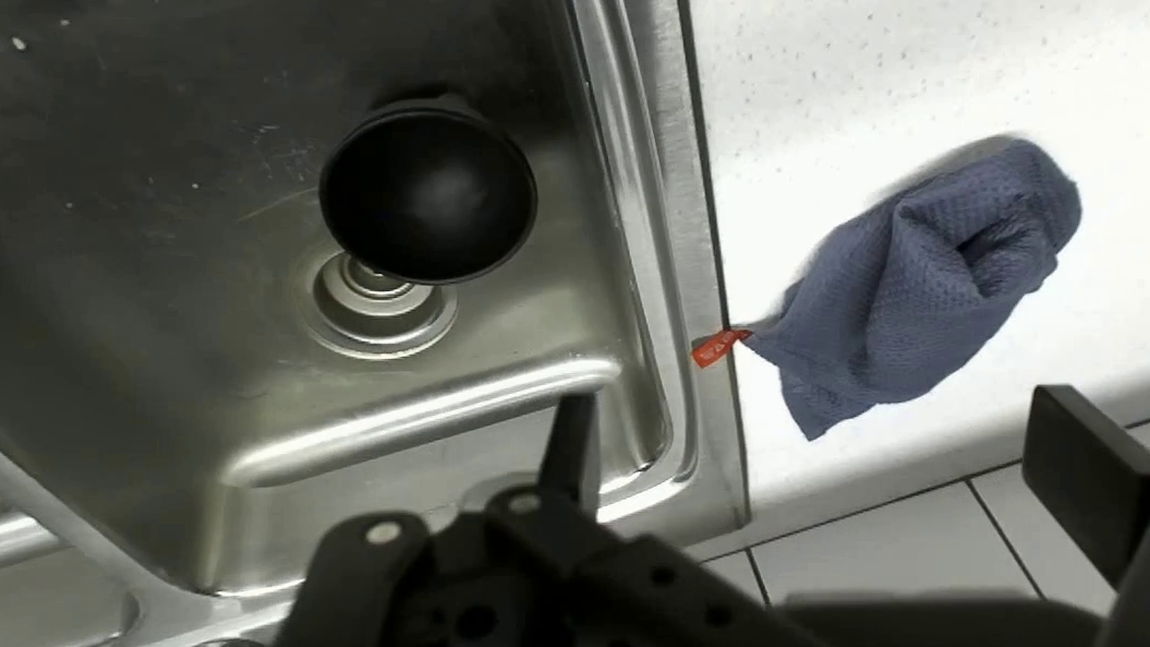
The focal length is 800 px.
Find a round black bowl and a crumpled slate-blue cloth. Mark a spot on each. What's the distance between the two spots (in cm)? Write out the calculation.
Round black bowl: at (428, 193), depth ≈ 48.5 cm
Crumpled slate-blue cloth: at (907, 286), depth ≈ 44.7 cm
Difference across the image ≈ 28.6 cm
Depth difference = 48.5 - 44.7 = 3.8 cm
Distance = √(difference across the image² + depth difference²) = √(28.6² + 3.8²) = 28.9 cm
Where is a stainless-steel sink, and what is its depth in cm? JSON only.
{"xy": [679, 167], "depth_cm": 40.9}
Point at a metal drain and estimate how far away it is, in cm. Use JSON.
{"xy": [377, 328], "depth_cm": 61.4}
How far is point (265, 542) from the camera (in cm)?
60.0
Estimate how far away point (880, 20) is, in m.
0.385
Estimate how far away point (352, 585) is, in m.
0.096
